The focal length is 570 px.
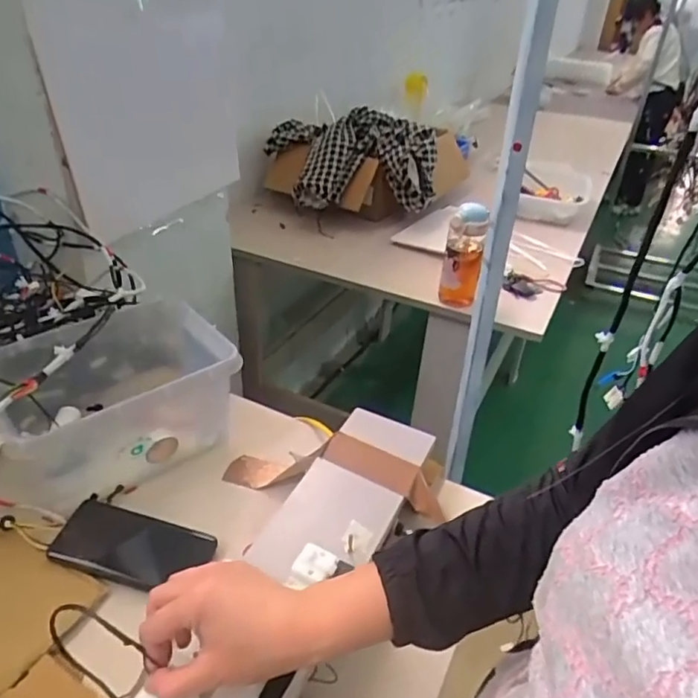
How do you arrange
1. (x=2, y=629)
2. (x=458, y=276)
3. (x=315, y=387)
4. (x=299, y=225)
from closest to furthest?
1. (x=2, y=629)
2. (x=458, y=276)
3. (x=299, y=225)
4. (x=315, y=387)

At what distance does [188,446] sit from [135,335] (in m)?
0.204

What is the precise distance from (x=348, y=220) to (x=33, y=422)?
3.057 feet

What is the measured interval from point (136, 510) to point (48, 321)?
28.3 cm

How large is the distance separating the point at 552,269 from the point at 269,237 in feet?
2.315

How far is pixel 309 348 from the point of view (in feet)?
6.512

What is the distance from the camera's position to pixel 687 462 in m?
0.251

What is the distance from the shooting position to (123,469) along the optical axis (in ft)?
2.232

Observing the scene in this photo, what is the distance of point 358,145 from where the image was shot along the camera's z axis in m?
1.483

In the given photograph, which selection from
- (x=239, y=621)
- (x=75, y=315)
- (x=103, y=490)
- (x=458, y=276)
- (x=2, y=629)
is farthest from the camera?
(x=458, y=276)

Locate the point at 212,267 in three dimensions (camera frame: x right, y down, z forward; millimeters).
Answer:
(-319, -190, 1319)

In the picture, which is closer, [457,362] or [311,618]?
[311,618]

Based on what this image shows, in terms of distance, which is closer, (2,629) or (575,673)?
(575,673)

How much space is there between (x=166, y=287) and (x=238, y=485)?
2.311 feet

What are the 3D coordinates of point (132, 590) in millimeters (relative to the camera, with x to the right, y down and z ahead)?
(-227, 253, 592)

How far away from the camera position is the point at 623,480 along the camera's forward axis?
28.5 cm

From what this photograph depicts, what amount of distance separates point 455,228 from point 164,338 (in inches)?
22.58

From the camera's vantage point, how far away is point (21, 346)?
70.3 cm

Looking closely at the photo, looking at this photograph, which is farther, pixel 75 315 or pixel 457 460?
pixel 457 460

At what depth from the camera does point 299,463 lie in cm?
71.8

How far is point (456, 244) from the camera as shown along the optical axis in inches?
43.53

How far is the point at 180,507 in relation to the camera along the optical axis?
2.183ft

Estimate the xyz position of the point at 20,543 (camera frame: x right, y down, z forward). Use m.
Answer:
(-0.358, 0.212, 0.616)
